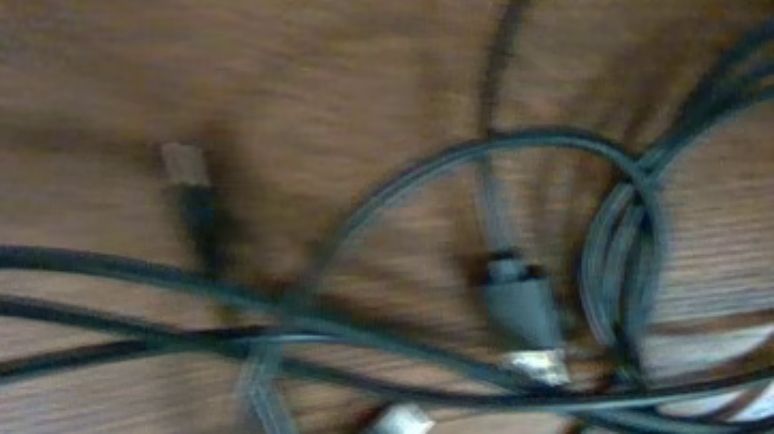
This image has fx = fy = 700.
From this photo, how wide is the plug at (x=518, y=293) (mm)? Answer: 13 millimetres
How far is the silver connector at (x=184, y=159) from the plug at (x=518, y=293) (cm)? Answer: 7.2 centimetres
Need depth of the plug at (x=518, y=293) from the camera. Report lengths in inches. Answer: 6.0 inches
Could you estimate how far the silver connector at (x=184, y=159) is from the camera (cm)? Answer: 13.1 centimetres
